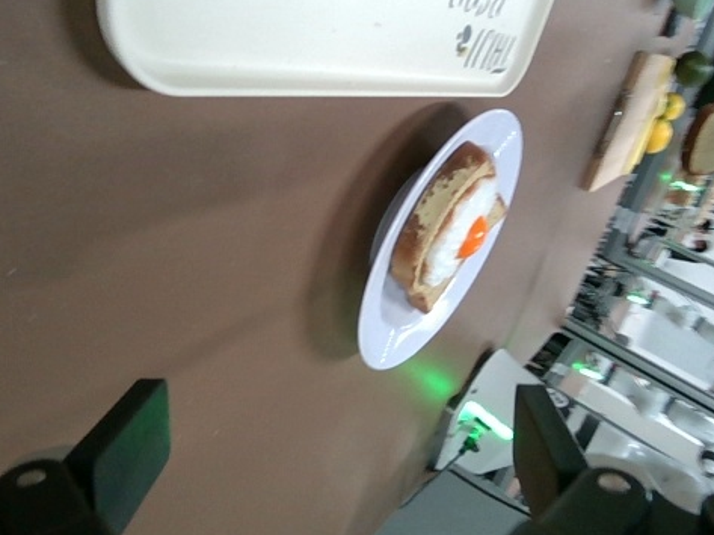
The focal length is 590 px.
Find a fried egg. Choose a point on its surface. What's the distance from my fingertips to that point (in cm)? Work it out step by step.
Where the fingertips would meet: at (342, 414), depth: about 16.4 cm
Fried egg: at (462, 235), depth: about 40.3 cm
Ahead = object depth - fingertip depth = 40.3 - 16.4 = 23.9 cm
Right of the fingertips: about 6.8 cm
Down from the fingertips: about -3.3 cm
Total distance = sqrt(ahead^2 + right^2 + down^2) = sqrt(23.9^2 + 6.8^2 + (-3.3)^2) = 25.1 cm
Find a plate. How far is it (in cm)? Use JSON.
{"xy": [396, 330], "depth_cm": 45.6}
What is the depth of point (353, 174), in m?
0.361
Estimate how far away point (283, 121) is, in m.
0.286
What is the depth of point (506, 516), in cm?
92.1
